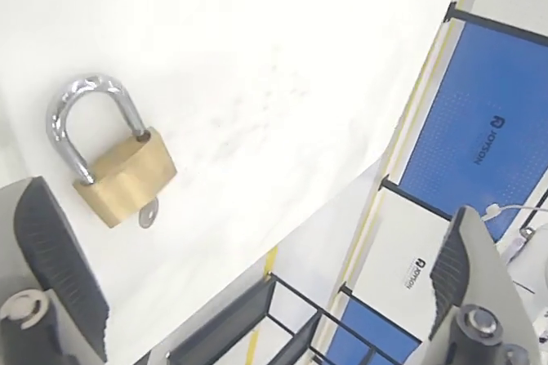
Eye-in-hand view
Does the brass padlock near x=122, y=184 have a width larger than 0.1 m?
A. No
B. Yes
A
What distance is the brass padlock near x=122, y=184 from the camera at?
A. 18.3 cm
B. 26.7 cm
A
